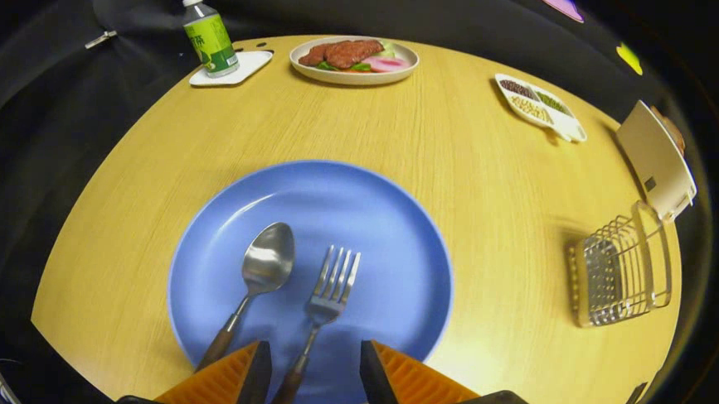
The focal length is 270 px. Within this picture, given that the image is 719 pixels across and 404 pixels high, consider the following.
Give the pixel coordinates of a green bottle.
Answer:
[209,37]

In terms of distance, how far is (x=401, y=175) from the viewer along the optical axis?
258 mm

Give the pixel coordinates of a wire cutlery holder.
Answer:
(621,269)

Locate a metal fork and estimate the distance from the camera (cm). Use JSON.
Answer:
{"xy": [327, 294], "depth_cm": 18.2}

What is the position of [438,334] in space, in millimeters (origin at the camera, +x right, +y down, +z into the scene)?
(55, 95, 151)

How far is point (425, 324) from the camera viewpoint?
16.3 centimetres

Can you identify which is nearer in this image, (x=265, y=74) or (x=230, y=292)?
(x=230, y=292)

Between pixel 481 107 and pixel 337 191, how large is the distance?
0.887 ft

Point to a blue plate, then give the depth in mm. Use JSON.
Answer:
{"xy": [393, 215], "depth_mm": 216}

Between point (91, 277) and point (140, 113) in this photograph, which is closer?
point (91, 277)

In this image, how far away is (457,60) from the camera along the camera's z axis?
1.504ft

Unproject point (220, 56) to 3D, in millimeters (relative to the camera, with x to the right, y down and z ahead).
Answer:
(-215, -299, 356)

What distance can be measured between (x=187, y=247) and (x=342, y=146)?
190 mm

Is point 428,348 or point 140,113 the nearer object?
point 428,348

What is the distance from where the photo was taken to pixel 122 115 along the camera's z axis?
1.763ft

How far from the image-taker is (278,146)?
28.5cm

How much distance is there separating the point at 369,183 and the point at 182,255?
0.551ft

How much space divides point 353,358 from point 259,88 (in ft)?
1.366

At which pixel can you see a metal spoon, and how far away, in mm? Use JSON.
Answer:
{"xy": [264, 265], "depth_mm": 190}

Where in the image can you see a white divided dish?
(538, 106)

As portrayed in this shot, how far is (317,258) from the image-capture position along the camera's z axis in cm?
20.2

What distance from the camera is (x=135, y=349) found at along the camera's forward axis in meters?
0.148

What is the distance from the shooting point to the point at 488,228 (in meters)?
0.226
